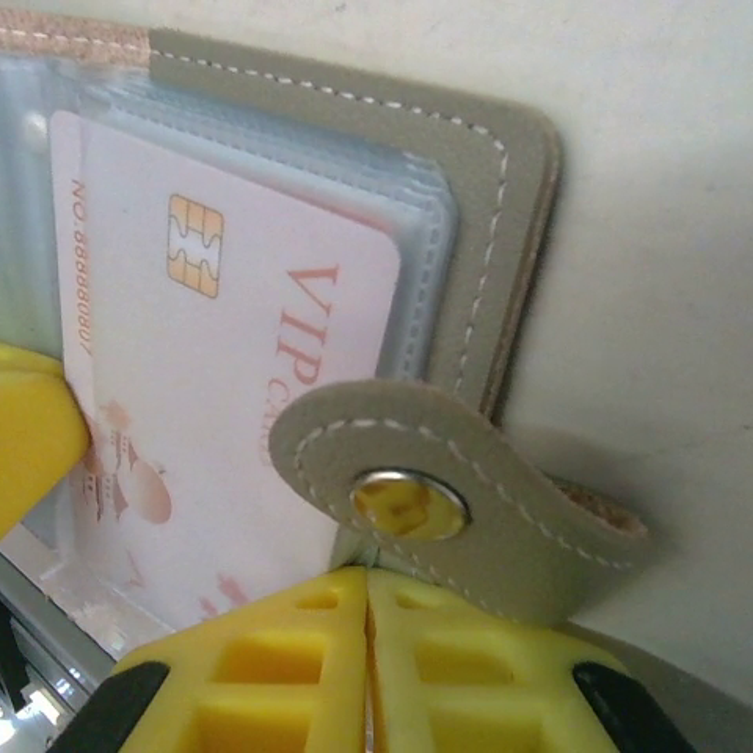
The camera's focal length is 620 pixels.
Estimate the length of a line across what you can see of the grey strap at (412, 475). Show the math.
Actual size ≈ 3.8 cm
Edges: (295, 401), (597, 594)
Size in pixels = sqrt((597 - 295)^2 + (594 - 401)^2) = 358 px
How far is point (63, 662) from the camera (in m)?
0.243
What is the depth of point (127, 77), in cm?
8.3
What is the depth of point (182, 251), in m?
0.078
